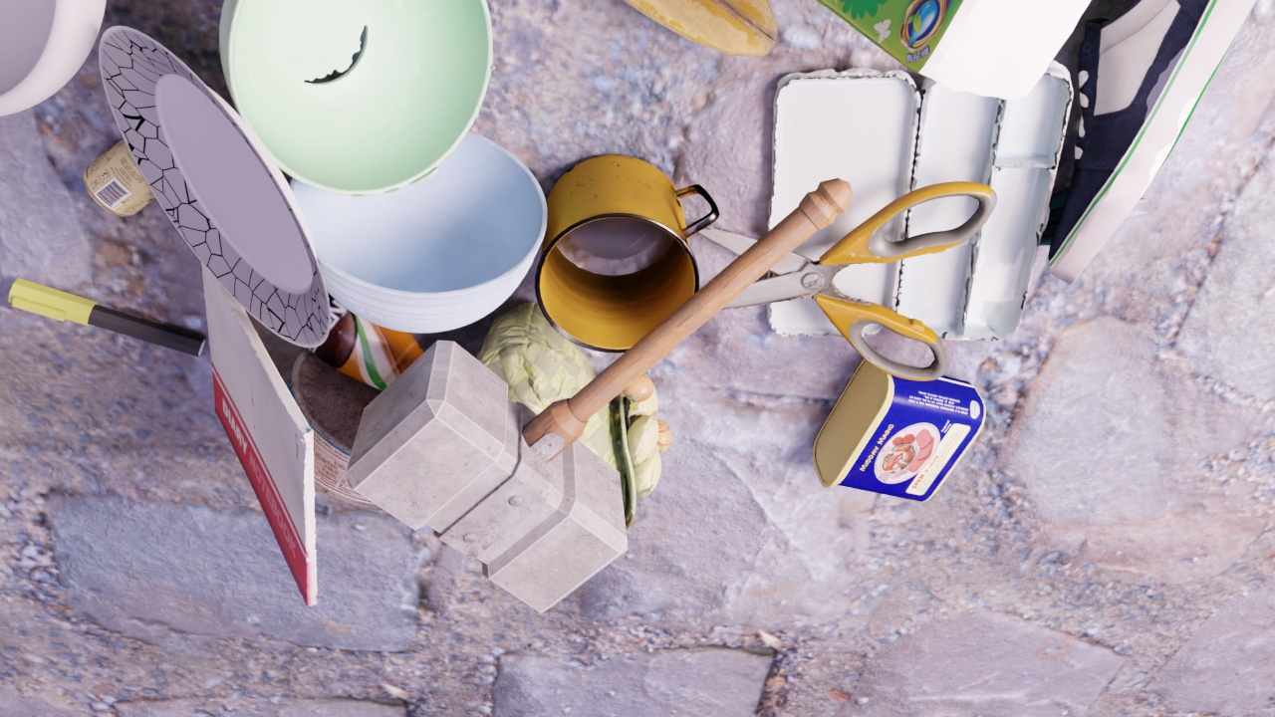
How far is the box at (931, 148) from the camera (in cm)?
62.8
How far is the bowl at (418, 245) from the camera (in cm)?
56.5
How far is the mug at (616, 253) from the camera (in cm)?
59.4
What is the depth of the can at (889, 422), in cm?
73.9
